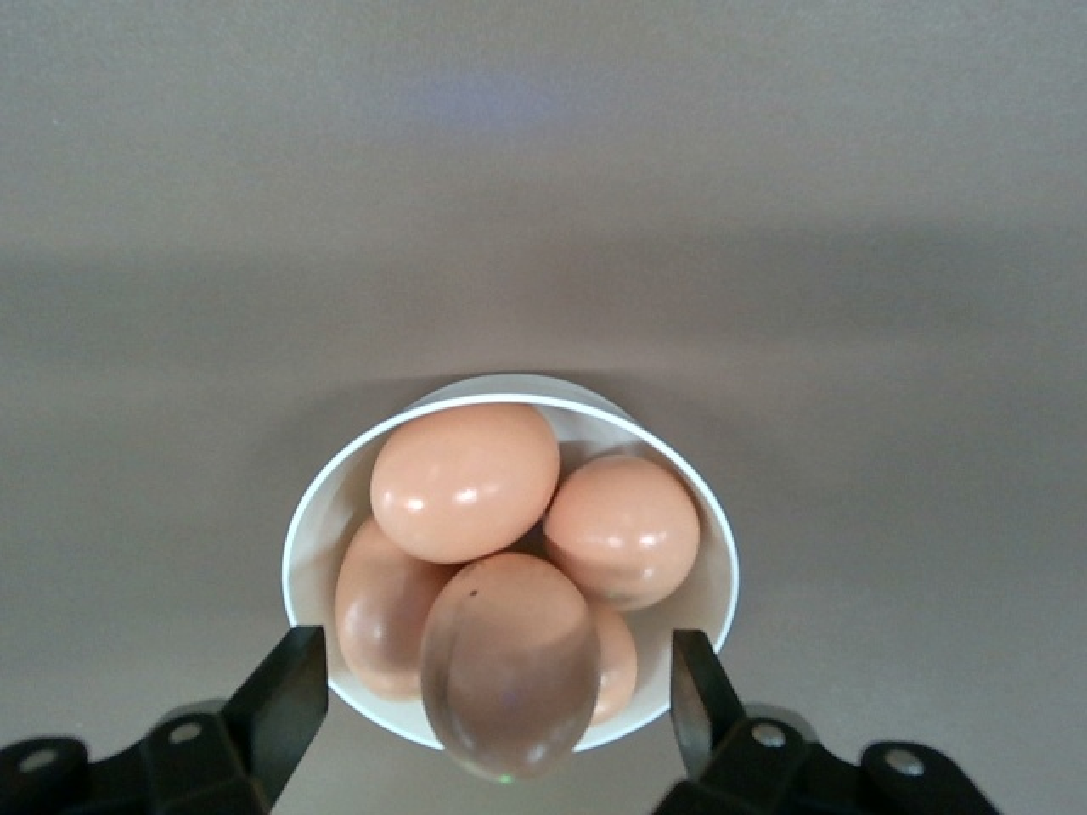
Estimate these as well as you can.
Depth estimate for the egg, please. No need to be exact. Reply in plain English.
Roughly 5 in from the viewpoint.

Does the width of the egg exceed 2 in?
no

